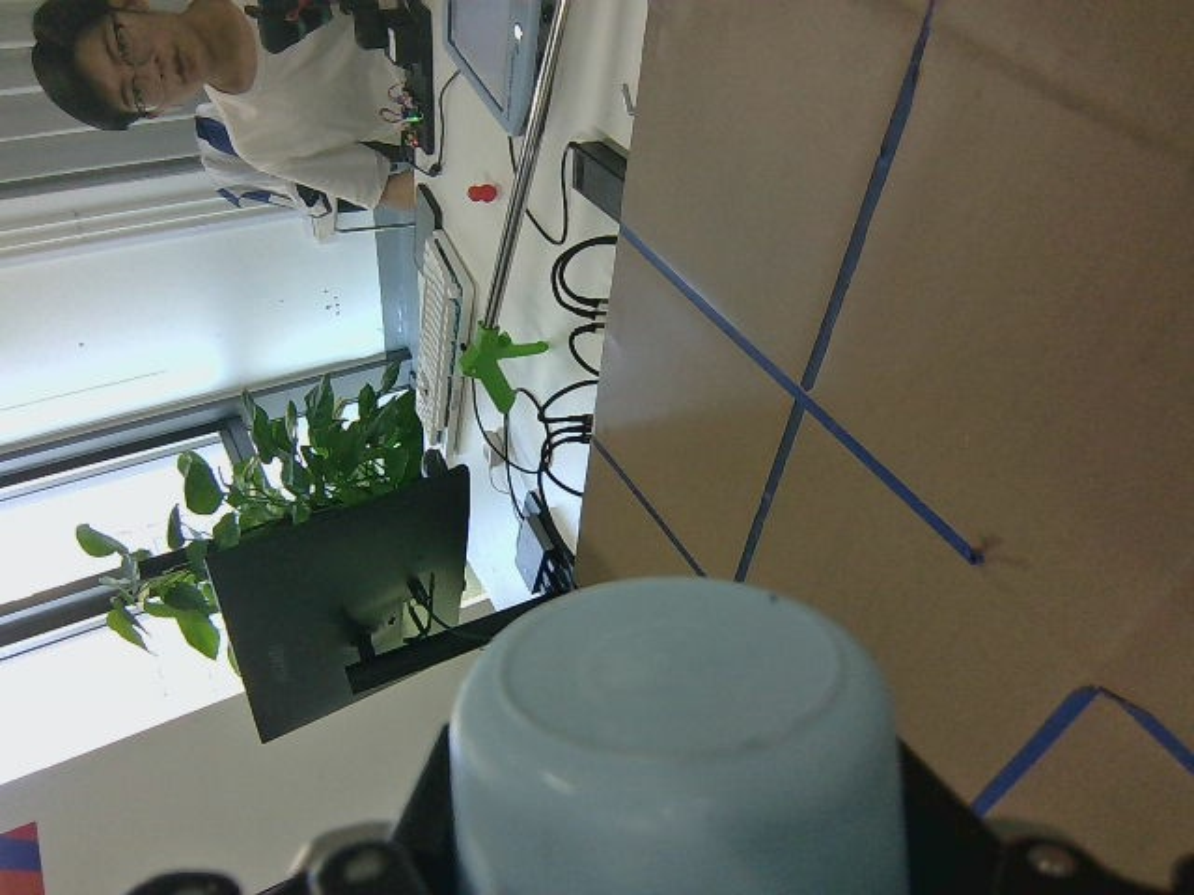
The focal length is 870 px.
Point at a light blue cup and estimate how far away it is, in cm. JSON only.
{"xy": [665, 735], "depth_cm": 10.2}
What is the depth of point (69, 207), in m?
3.15
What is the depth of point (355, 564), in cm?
107.0
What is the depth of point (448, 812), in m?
0.12
